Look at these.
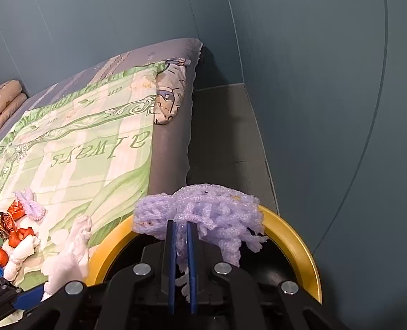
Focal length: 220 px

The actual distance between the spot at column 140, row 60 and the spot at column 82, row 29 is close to 78.5 cm.
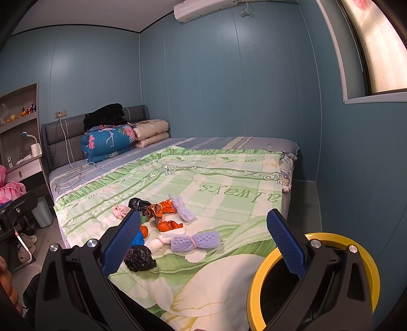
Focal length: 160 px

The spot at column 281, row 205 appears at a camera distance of 50.5 cm.
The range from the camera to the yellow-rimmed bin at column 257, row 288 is 18.0 cm.
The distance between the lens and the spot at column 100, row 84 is 180.0 cm.
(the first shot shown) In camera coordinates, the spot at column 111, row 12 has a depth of 124.5 cm.
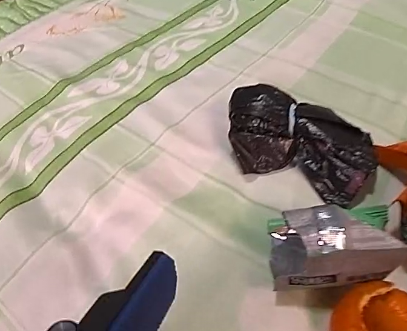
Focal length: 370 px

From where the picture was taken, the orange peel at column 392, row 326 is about 15.8 cm away.
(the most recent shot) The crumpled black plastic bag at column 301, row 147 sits 26.9 cm from the camera.
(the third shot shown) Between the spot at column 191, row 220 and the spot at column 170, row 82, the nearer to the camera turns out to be the spot at column 191, row 220.
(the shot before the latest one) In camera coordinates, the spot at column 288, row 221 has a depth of 101.9 cm.
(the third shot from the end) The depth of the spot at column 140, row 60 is 114.5 cm.
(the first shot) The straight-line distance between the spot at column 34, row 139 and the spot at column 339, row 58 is 105.5 cm.
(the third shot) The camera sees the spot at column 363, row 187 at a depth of 25.9 cm.
